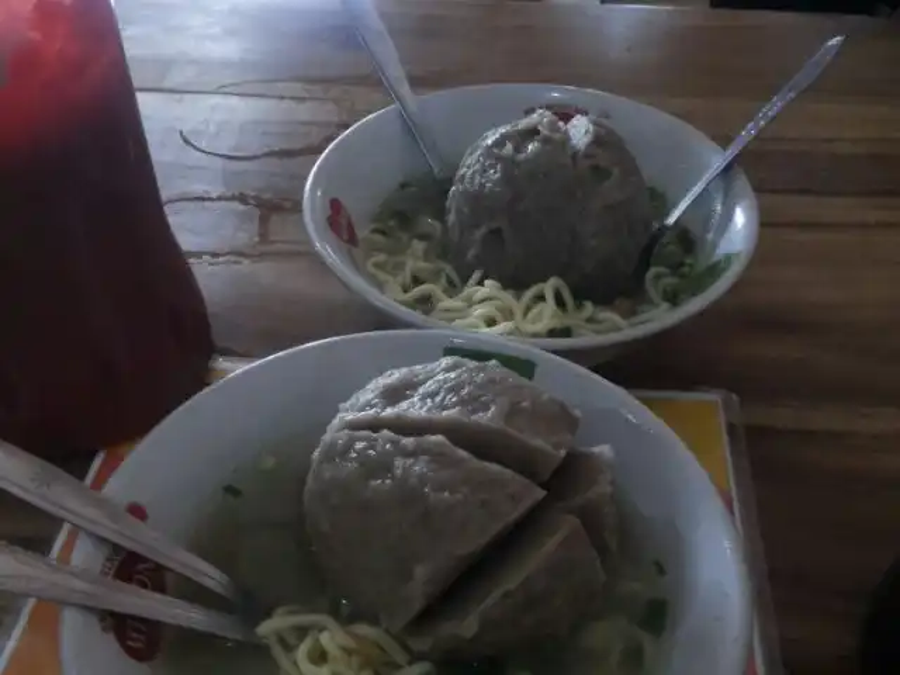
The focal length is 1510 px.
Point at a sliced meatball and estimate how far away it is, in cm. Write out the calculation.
Pixel: (470, 412)
Opposite edges: (357, 393), (574, 435)
Size in pixels = sqrt((574 - 357)^2 + (435 - 393)^2) = 221 px
Real size: about 6.4 cm
Depth = focal length * real size / size in pixels = 1510 * 6.4 / 221 = 43.7 cm
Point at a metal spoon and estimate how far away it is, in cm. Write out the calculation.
Pixel: (738, 145)
Opposite edges: (637, 274), (840, 35)
Size in pixels = sqrt((840 - 637)^2 + (274 - 35)^2) = 314 px
Real size: about 12.4 cm
Depth = focal length * real size / size in pixels = 1510 * 12.4 / 314 = 59.6 cm
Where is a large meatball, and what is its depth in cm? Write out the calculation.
Pixel: (550, 207)
Opposite edges: (450, 193), (651, 221)
Size in pixels = sqrt((651 - 450)^2 + (221 - 193)^2) = 203 px
Real size: about 7.5 cm
Depth = focal length * real size / size in pixels = 1510 * 7.5 / 203 = 55.8 cm
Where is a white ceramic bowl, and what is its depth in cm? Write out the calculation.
Pixel: (498, 106)
Opposite edges: (312, 173), (755, 198)
Size in pixels = sqrt((755 - 312)^2 + (198 - 173)^2) = 444 px
Real size: about 18.1 cm
Depth = focal length * real size / size in pixels = 1510 * 18.1 / 444 = 61.6 cm
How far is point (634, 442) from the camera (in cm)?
46.0
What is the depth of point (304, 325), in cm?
56.6
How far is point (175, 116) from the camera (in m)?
0.69
